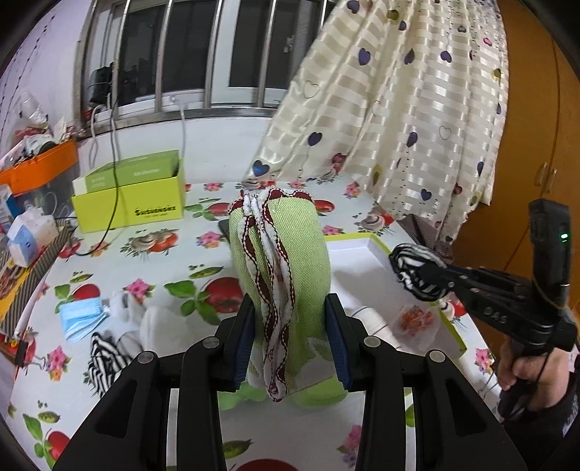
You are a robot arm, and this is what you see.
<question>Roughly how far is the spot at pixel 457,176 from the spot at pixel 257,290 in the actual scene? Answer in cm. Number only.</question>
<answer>95.1</answer>
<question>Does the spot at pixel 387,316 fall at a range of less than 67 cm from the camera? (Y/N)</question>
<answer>Y</answer>
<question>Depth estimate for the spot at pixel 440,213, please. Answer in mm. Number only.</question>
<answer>770</answer>
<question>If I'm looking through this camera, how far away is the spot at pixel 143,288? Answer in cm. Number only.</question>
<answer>27.8</answer>
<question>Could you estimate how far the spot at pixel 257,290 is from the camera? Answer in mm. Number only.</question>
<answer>99</answer>
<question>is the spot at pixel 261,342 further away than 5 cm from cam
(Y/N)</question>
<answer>Y</answer>
